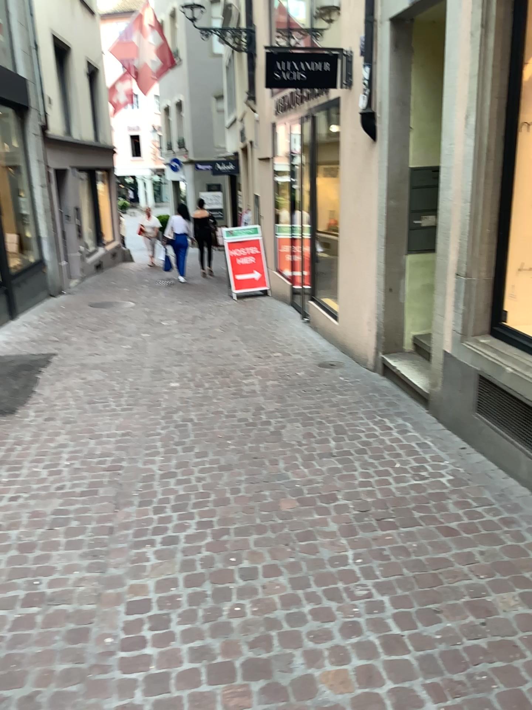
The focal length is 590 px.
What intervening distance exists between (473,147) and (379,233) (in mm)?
1546

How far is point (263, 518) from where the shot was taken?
2.92 m

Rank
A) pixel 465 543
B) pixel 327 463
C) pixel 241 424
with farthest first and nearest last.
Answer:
pixel 241 424 > pixel 327 463 > pixel 465 543

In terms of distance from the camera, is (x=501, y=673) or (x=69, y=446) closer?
(x=501, y=673)

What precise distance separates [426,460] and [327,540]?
103 cm

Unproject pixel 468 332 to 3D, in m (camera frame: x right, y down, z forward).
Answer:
(1.24, -0.09, 3.59)

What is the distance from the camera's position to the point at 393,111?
14.9 feet

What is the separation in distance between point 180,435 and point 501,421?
2.05 meters

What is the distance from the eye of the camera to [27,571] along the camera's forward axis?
2.57 meters

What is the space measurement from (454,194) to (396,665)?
8.63 ft

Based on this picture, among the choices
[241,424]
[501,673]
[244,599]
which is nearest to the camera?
[501,673]

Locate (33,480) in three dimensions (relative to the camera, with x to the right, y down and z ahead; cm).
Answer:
(-136, 78, 346)

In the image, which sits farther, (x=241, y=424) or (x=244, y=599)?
(x=241, y=424)

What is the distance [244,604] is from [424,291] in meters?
3.05

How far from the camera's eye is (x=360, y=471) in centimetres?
338

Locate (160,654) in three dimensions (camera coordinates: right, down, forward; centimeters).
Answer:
(-36, 107, 206)

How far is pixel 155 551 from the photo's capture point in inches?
106

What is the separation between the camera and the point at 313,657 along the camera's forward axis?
2.01 metres

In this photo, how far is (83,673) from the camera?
1994mm

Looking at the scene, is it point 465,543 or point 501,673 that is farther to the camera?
point 465,543

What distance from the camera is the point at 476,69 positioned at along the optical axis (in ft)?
10.7

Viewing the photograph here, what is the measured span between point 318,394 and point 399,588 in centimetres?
247

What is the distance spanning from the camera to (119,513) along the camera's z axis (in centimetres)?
304
